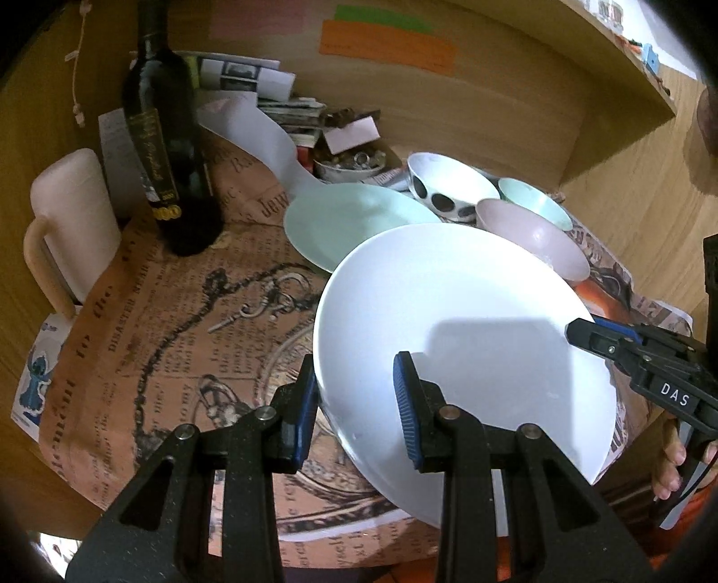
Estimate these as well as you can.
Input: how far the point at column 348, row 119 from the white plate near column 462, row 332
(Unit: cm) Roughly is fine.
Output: about 31 cm
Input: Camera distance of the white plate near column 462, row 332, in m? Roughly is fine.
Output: about 0.15 m
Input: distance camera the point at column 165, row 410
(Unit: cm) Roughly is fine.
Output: about 13 cm
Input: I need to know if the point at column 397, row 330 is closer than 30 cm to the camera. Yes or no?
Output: yes
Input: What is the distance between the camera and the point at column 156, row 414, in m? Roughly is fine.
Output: about 0.13 m
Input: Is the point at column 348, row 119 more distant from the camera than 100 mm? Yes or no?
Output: yes
